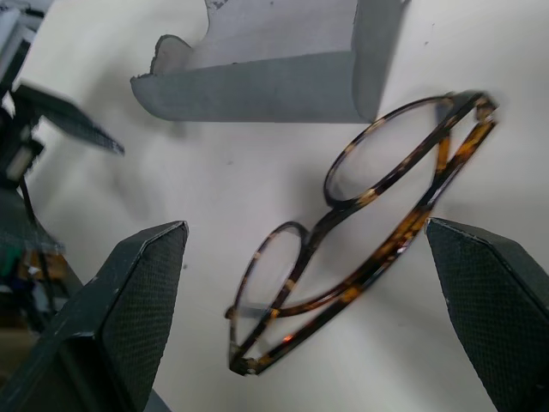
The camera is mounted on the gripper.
### Compare the depth of the spot at (148, 209) and the spot at (177, 81). Which is farther? Tell me briefly.
The spot at (148, 209) is further.

### How far does the spot at (259, 167) lie from the point of view of this shot? Tell me briefly.
Looks like 17.3 cm.

### Estimate the distance that separates the spot at (159, 102) and the spot at (259, 167). Tell me briefly.
About 8.0 cm, straight-line.

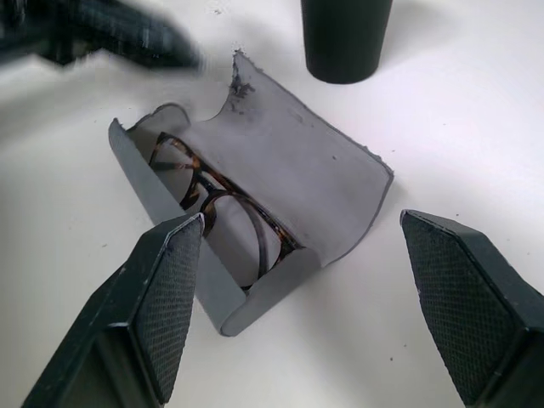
### Compare the depth of the spot at (262, 93) and the spot at (31, 23). Which is farther? Tell me briefly.
The spot at (262, 93) is further.

### How far does the spot at (133, 334) lie from the point of view of this shot? Tell me briefly.
Looks like 5.8 cm.

### Estimate the distance that separates the spot at (148, 65) and the spot at (260, 326). Tell me briefly.
About 15.7 cm, straight-line.

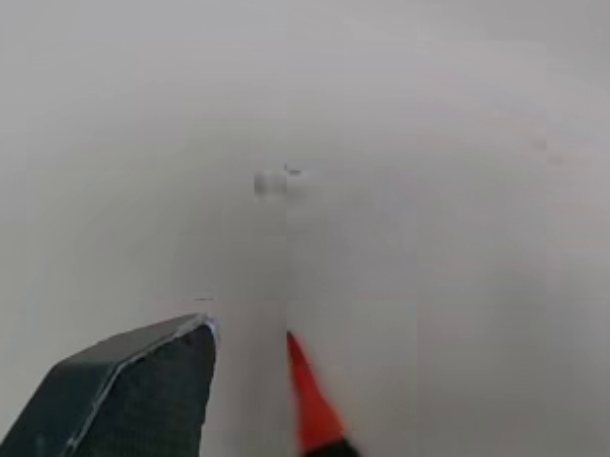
### Compare the depth of the spot at (62, 441) and the spot at (171, 346). Which is farther? Tell me briefly.
The spot at (171, 346) is further.

### How far does the spot at (285, 149) lie from the point of view of this shot? Tell me briefly.
Looks like 20.0 cm.

### Estimate the distance that separates the spot at (393, 453) and the spot at (192, 346). Tell me briefly.
About 6.9 cm, straight-line.

